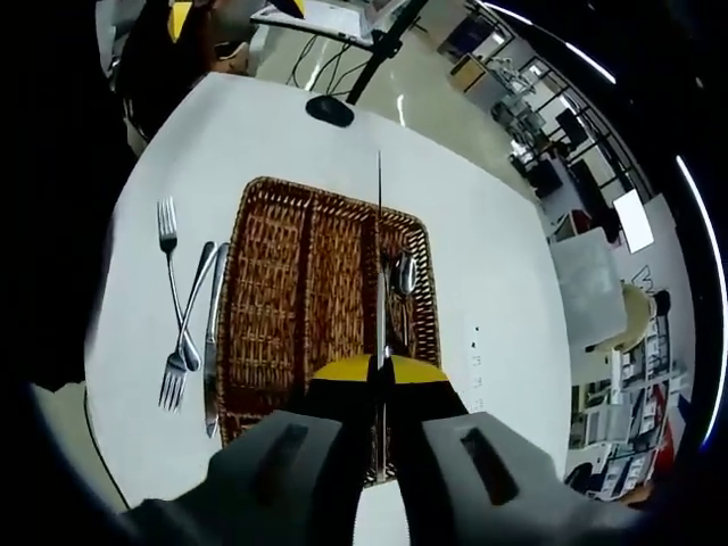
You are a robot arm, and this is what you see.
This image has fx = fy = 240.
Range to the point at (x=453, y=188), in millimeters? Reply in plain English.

The point at (x=453, y=188) sits about 536 millimeters away.

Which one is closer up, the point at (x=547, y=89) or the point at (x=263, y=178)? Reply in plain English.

The nearer one is the point at (x=263, y=178).

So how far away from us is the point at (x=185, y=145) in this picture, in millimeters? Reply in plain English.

It's about 254 millimeters away.

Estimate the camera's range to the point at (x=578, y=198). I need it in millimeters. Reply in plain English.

2828 millimeters or so.

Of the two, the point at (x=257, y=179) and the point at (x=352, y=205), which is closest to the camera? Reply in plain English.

Should be the point at (x=257, y=179).

